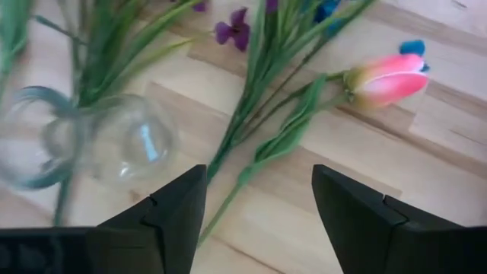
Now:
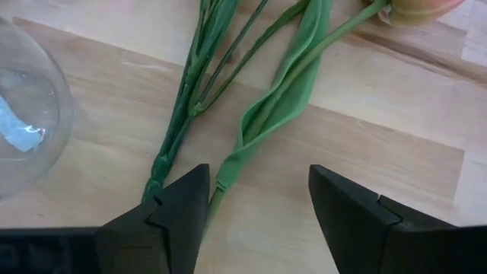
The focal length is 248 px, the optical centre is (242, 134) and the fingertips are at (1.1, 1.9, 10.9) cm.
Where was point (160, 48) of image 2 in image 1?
[219, 104]
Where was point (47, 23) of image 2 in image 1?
[165, 86]
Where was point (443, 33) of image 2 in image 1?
[399, 113]
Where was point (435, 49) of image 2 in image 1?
[391, 123]
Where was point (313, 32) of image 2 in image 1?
[308, 106]
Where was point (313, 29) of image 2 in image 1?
[308, 104]
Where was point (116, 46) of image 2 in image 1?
[197, 100]
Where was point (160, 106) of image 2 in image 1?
[216, 137]
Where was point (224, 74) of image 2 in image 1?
[253, 124]
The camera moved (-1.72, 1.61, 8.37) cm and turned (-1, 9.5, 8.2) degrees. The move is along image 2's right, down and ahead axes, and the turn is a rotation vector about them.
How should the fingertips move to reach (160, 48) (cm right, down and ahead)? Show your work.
Same point in image 1: (219, 104)
Lens distortion: small
Without the rotation = (219, 104) rotated by (1, -9.5, -8.2) degrees = (172, 105)
Parallax in y = 105 - 48 = 57 px
Pixels from centre = 105 - 134 = -29 px
Depth = (focal length * move down - pixels from centre * move ahead) / parallax = (248 * 1.61 - (-29) * 8.37) / 57 = (399.28 - (-242.73)) / 57 = 642.01 / 57 = 11.3 cm
Right of the camera = (x - centre x) * depth / focal length = (160 - 242) * 11.3 / 248 = -3.7 cm
Down from the camera = (y - centre y) * depth / focal length = (48 - 134) * 11.3 / 248 = -3.9 cm
From the fingertips = (right, down, depth) - fingertips = (-3.7, -3.9, 11.3) - (1.1, 1.9, 10.9) = (-4.8, -5.8, 0.4) cm
Would closing now pinch that exact spot? no
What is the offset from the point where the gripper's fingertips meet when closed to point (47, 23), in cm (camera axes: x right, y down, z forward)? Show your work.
Same point in image 1: (165, 86)
Lens distortion: small
Without the rotation = (165, 86) rotated by (1, -9.5, -8.2) degrees = (110, 93)
Parallax in y = 93 - 23 = 70 px
Pixels from centre = 93 - 134 = -41 px
Depth = (focal length * move down - pixels from centre * move ahead) / parallax = (248 * 1.61 - (-41) * 8.37) / 70 = (399.28 - (-343.17)) / 70 = 742.45 / 70 = 10.6 cm
Right of the camera ~ -8.5 cm
Down from the camera ~ -4.8 cm
From the fingertips = (right, down, depth) - fingertips = (-8.5, -4.8, 10.6) - (1.1, 1.9, 10.9) = (-9.6, -6.7, -0.3) cm
Would closing now pinch that exact spot? no
